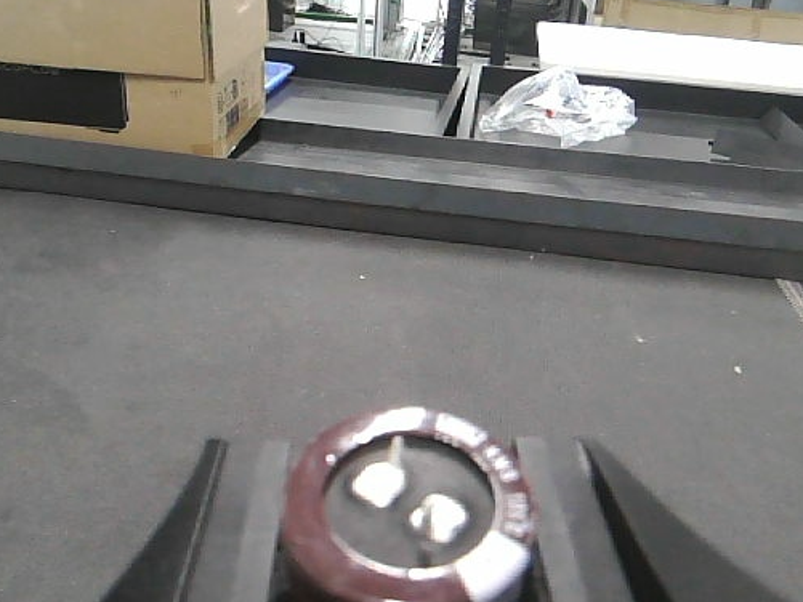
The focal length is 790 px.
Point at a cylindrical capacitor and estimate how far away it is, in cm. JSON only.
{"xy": [409, 514], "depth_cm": 9.0}
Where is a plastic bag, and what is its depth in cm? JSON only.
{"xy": [563, 108], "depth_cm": 161.9}
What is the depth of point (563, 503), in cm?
9.6
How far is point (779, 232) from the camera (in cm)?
90.6
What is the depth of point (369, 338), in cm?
78.4
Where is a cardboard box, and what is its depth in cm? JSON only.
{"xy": [85, 34], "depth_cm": 94.3}
